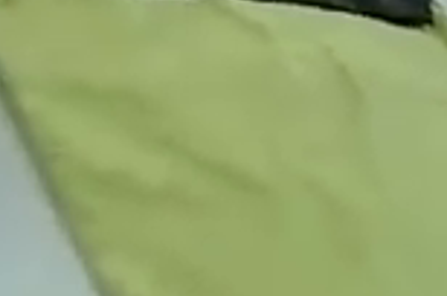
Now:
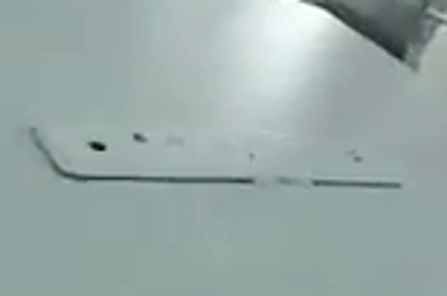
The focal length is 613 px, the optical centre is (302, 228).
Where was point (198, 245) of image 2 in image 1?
out of view
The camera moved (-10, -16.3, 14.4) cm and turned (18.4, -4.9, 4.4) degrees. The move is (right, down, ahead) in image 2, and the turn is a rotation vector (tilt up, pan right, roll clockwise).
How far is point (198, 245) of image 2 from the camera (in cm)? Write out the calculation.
In image 1: out of view, so can't triangulate
Depth ≈ 29.0 cm
